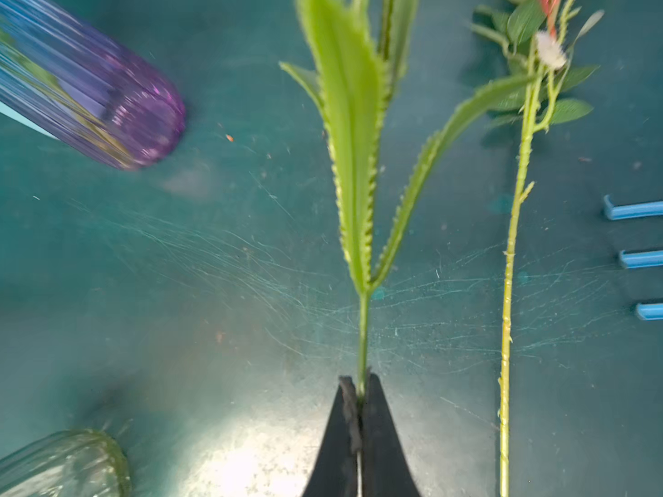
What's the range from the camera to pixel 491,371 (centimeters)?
21.5 cm
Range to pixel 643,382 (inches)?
7.5 in
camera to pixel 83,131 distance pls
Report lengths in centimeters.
27.3 cm
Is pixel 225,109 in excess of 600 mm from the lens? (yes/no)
no
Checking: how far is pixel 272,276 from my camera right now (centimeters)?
27.2 cm
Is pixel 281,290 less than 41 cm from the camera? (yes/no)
yes
